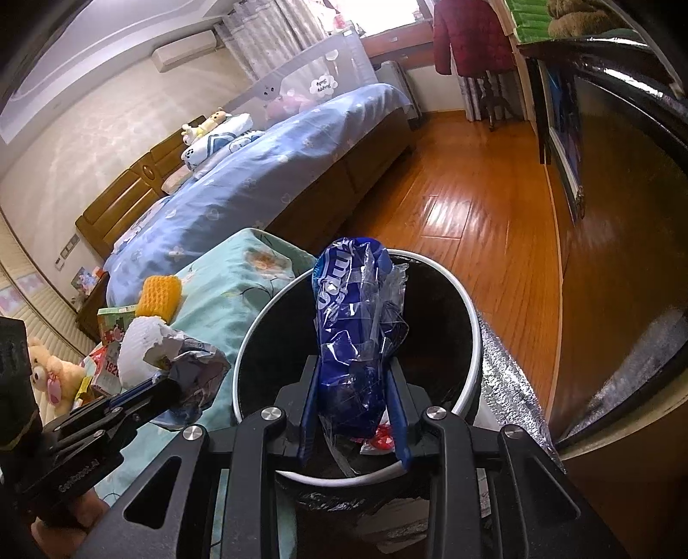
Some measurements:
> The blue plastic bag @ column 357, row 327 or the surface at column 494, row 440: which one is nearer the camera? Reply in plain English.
The surface at column 494, row 440 is the nearer one.
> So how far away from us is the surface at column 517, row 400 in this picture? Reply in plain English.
12.4 inches or so.
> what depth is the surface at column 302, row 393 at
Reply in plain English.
Somewhere near 3.2 inches.
